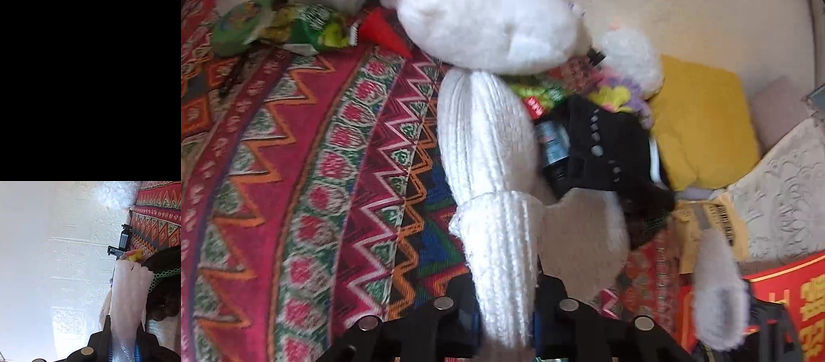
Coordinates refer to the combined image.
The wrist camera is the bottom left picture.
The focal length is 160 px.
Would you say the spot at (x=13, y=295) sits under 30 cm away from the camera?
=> No
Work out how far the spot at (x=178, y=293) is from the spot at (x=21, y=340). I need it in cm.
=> 100.8 cm
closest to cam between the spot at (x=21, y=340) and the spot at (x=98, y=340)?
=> The spot at (x=98, y=340)
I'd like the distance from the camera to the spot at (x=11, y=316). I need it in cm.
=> 80.4 cm
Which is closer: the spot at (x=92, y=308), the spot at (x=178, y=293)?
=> The spot at (x=178, y=293)
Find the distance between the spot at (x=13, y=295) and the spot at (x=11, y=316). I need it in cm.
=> 15.6 cm
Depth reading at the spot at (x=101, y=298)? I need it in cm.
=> 75.2 cm
